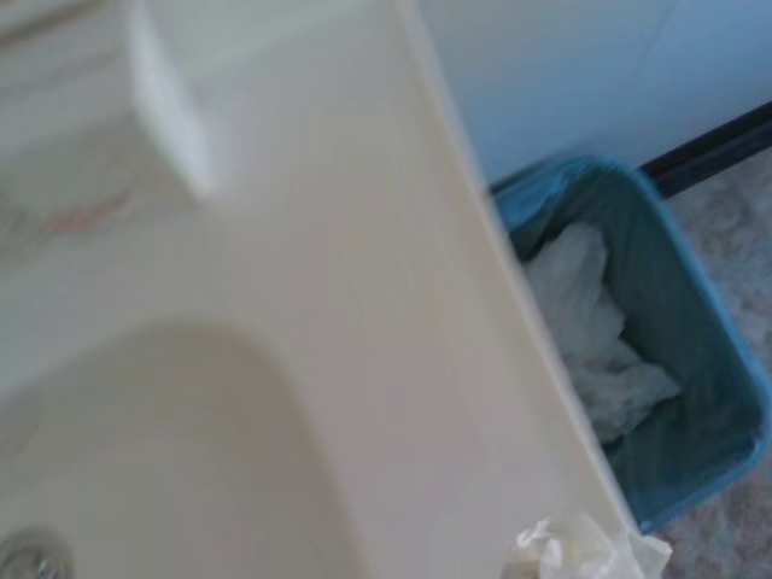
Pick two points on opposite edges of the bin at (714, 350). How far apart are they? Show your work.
Actual span ≈ 38.0 cm
Edges: (572, 158), (719, 489)
Span in pixels = √((719 - 572)² + (489 - 158)²) = 362 px
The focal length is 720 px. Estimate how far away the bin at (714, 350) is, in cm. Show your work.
Distance = focal length × actual span / span in pixels = 720 × 38.0 / 362 = 75.6 cm
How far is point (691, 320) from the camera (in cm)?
84.0
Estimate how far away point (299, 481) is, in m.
0.43
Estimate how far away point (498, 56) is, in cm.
53.3
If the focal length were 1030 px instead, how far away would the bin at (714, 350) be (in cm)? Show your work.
Distance = focal length × actual span / span in pixels = 1030 × 38.0 / 362 = 108.1 cm
